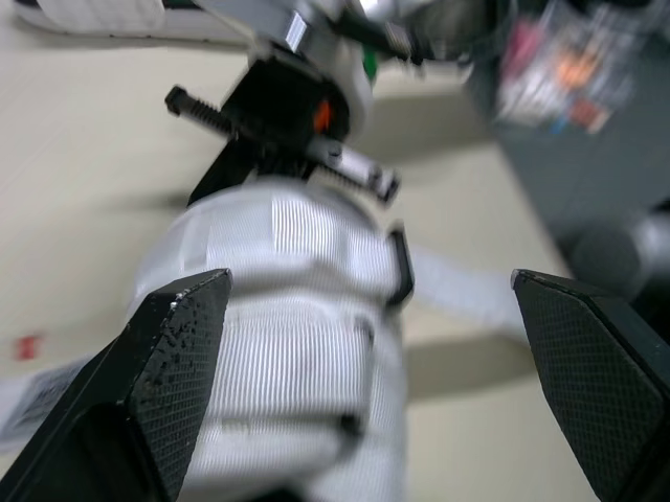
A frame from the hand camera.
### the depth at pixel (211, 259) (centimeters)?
12 centimeters from the camera.

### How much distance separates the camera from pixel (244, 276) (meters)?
I'd estimate 0.12 meters.

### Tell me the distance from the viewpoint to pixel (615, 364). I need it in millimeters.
64 millimeters or so.

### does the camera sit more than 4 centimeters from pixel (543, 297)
Yes

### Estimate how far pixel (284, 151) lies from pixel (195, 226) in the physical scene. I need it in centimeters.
Approximately 6 centimeters.

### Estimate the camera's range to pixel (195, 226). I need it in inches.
5 inches, roughly.

